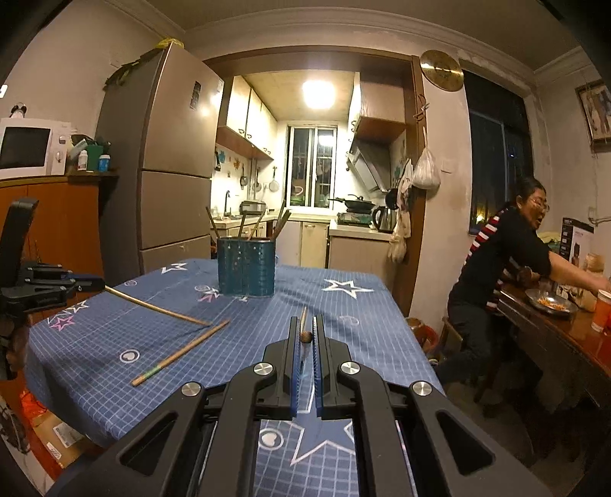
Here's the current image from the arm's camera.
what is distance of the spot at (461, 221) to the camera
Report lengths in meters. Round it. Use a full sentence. The distance from the camera to the spot at (461, 221) is 1.25 m.
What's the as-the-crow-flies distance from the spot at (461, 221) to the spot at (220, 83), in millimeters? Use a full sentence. Going straight from the spot at (461, 221) to the spot at (220, 83) covers 1767 mm.
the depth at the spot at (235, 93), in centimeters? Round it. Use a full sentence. The distance from the camera to the spot at (235, 93) is 175 cm.
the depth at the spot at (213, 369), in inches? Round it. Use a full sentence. The spot at (213, 369) lies at roughly 11 in from the camera.
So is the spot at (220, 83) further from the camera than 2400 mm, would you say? no
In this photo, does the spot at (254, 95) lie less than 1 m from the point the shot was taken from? no
